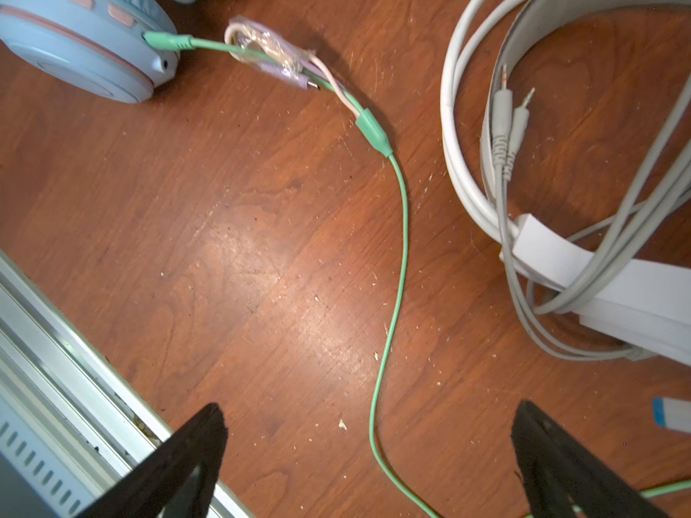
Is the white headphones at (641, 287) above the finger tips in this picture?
Yes
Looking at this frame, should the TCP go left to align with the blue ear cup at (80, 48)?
Yes
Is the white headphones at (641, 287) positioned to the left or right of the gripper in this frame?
Right
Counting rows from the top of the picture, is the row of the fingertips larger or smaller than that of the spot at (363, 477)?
Smaller
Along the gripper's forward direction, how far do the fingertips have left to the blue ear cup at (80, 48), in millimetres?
Around 128 millimetres
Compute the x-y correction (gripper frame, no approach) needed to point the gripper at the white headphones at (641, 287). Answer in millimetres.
109 millimetres right, then 25 millimetres up
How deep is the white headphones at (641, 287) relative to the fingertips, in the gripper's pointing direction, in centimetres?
Around 3 centimetres
